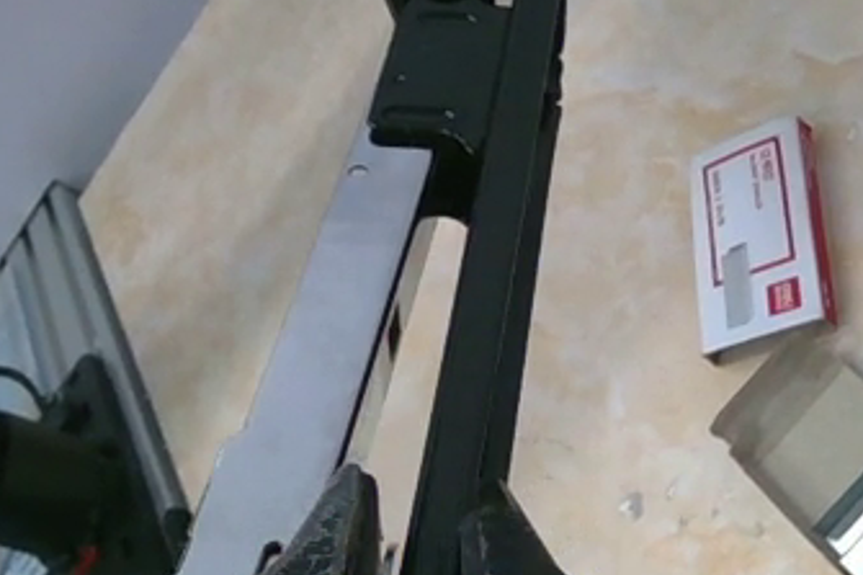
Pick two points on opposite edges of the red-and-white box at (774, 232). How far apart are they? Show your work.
Actual size ≈ 3.8 cm
Edges: (697, 242), (822, 227)
Apparent size = √((822 − 697)² + (242 − 227)²) = 126 px
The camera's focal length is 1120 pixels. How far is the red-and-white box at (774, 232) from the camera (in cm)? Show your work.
Distance from the camera = focal length × actual size ÷ apparent size = 1120 × 3.8 ÷ 126 = 33.8 cm
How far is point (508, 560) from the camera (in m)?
0.107
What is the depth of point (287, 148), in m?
0.575
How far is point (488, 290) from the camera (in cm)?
16.1
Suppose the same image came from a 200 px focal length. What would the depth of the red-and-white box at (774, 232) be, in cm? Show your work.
Distance from the camera = focal length × actual size ÷ apparent size = 200 × 3.8 ÷ 126 = 6.0 cm
